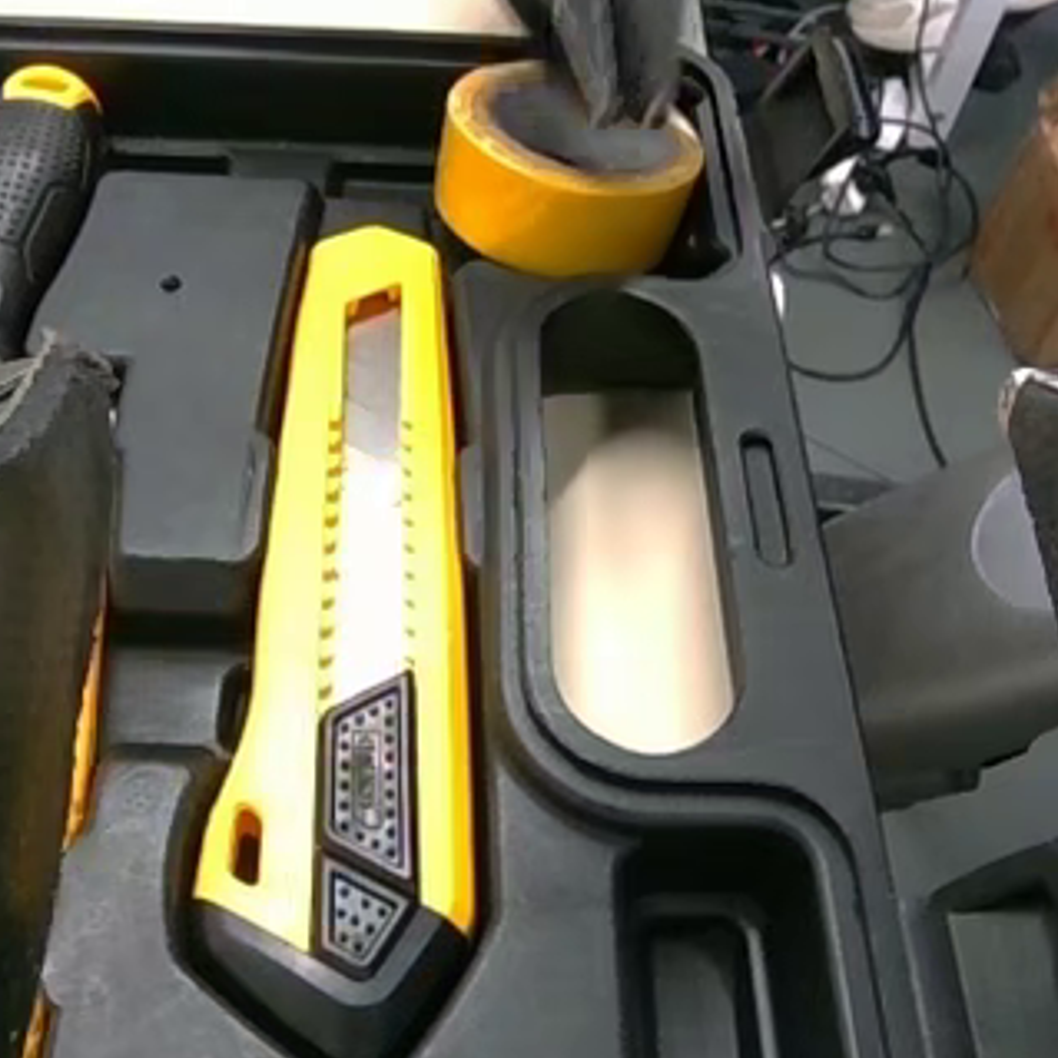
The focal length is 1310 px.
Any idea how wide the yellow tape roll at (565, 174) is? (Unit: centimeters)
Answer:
4.4 centimeters.
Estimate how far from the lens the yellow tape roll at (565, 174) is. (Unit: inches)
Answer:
8.7 inches.
